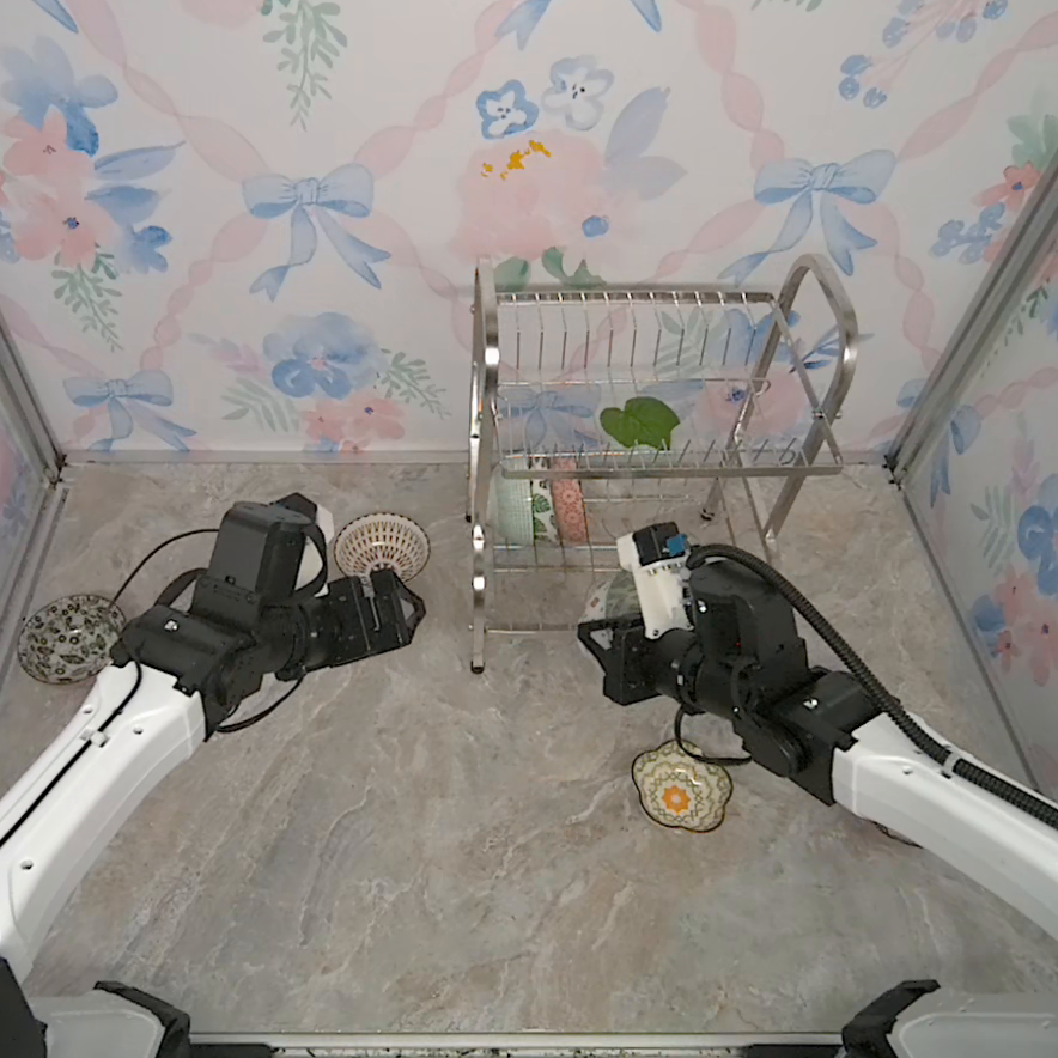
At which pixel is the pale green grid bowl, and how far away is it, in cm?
(510, 494), 101.8 cm
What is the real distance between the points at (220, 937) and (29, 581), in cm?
53.1
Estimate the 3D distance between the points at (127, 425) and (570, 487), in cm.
62.4
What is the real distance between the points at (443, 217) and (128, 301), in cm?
39.4
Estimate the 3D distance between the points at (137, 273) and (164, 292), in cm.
3.7
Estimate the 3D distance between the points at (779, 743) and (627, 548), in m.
0.214
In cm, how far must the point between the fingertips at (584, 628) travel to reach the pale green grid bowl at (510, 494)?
23.2
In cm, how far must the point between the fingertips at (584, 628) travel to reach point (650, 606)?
10.6
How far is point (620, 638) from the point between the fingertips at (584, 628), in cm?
11.0
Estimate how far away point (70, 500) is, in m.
1.209
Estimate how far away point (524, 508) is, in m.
1.011
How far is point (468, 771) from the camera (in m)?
0.944
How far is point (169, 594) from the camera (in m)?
0.623
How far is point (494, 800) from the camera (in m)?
0.925
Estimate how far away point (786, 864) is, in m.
0.883
